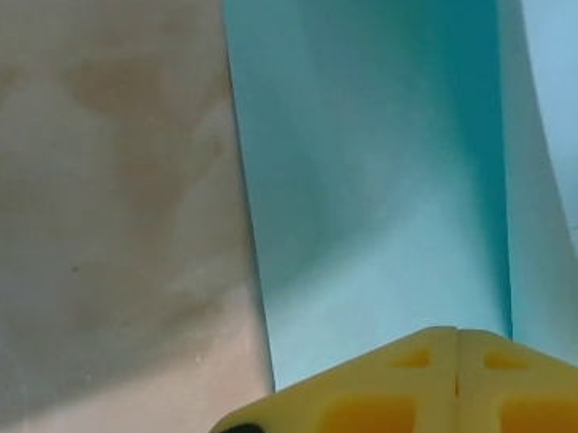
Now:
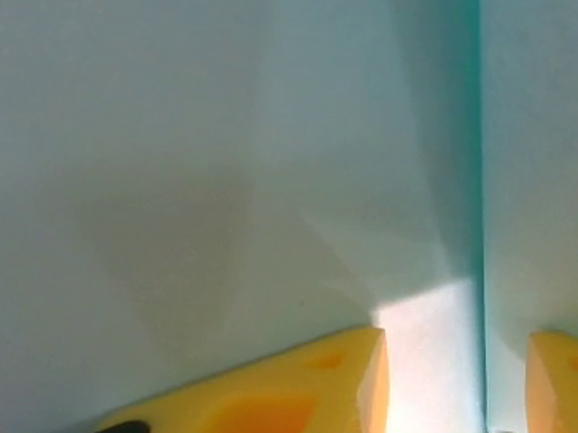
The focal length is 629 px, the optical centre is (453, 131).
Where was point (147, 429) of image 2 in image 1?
on the gripper
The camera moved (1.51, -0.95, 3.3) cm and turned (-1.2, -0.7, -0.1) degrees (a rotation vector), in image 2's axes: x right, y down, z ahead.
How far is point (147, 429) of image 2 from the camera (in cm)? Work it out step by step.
Same point in image 1: it moves with the camera, so can't triangulate
Depth by eye ≈ 6.2 cm
